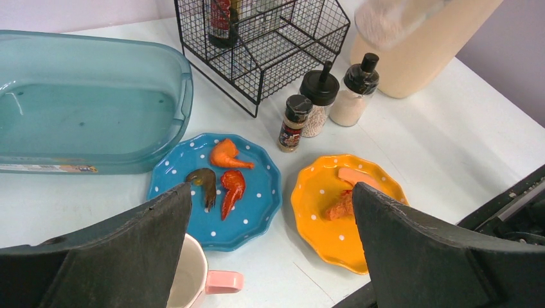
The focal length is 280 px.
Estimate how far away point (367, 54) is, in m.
0.454
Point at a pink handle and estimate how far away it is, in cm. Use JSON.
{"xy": [223, 282], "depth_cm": 27.6}
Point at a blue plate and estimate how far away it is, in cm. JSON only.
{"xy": [222, 235], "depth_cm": 39.0}
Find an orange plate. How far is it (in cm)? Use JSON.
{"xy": [331, 237], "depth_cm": 41.1}
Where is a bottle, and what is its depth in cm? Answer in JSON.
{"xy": [360, 80], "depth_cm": 46.8}
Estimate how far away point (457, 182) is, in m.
0.516
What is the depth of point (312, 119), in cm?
47.5
